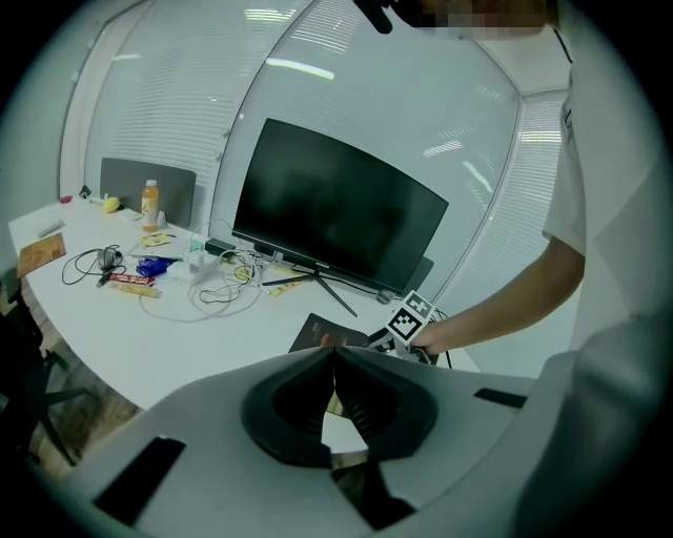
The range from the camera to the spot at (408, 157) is 21.0 in.
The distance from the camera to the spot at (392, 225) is 18.4 in.
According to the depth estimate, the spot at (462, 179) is 22.9 in from the camera.
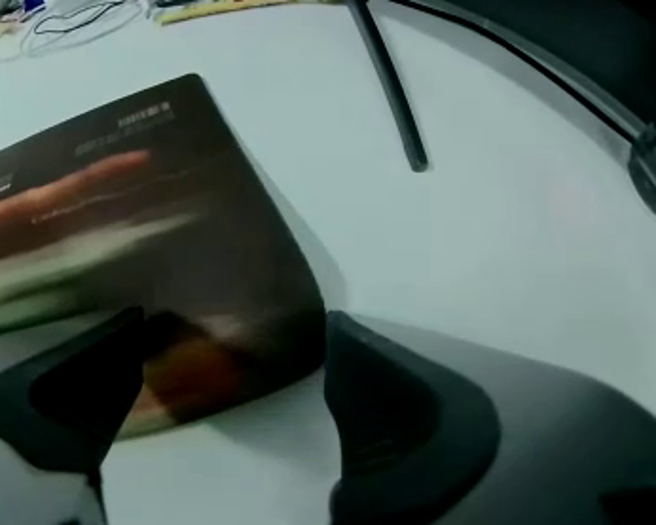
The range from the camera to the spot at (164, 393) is 3.9 in.
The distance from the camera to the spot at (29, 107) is 5.0 in.
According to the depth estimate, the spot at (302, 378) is 4.5 in from the camera.
